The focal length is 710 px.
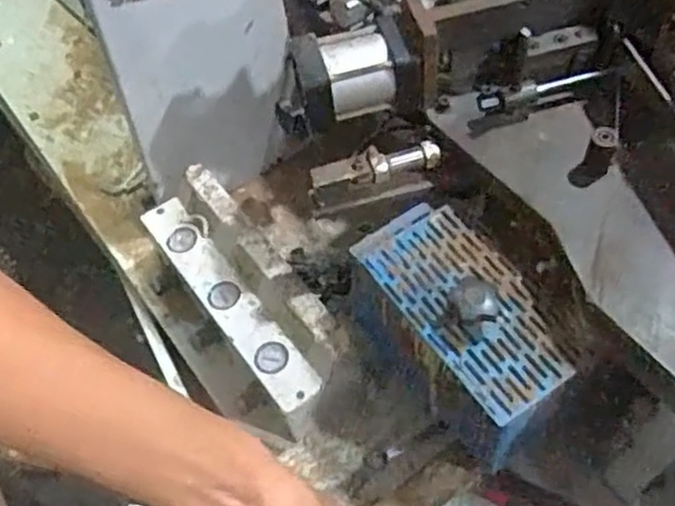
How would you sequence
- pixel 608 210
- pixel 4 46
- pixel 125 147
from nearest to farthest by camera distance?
pixel 608 210 → pixel 125 147 → pixel 4 46

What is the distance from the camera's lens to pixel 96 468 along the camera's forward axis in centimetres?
41.7

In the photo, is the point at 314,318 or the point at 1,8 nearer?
the point at 314,318

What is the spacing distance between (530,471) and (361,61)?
49.3cm

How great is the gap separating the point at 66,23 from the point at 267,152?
669mm

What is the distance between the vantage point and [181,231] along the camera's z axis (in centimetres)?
97.8

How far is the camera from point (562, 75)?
717mm

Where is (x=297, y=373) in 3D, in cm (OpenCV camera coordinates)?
(-4.8, 14.3, 84.1)

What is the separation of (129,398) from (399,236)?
1.262 feet

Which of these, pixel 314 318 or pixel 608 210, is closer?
pixel 608 210

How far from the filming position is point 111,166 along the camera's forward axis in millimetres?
1207

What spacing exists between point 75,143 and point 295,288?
592mm

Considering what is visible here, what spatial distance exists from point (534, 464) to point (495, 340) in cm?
22.1

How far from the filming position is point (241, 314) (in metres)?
0.884

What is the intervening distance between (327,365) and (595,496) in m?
0.336

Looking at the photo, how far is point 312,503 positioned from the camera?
42.3cm

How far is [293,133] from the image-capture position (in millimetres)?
1013

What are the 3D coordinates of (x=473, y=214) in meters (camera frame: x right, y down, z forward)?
(0.143, -0.040, 0.739)

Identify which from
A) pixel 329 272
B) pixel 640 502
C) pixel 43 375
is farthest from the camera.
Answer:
pixel 329 272

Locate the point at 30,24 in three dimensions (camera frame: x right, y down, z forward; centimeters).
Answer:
(-62.3, -46.3, 145.4)

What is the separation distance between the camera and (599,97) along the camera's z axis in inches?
27.21

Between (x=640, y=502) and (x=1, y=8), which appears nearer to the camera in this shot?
(x=640, y=502)

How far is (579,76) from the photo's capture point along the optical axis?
706mm
